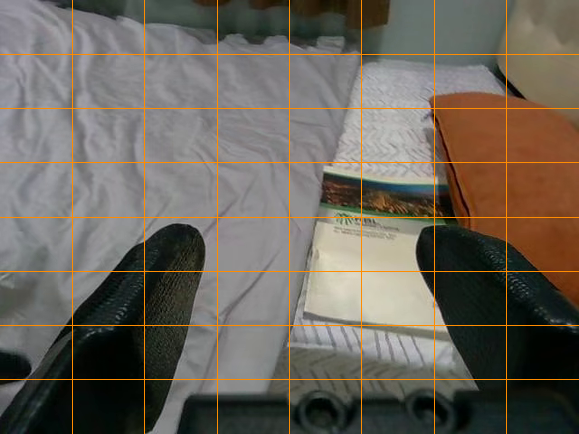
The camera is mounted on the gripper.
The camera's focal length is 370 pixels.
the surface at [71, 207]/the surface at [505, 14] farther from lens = The surface at [505, 14]
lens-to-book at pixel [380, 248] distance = 0.476 m
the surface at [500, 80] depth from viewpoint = 0.989 m
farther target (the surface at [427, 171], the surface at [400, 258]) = The surface at [427, 171]
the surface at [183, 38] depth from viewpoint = 1.028 m
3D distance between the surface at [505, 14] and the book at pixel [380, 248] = 0.897 m
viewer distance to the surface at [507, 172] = 0.441 m
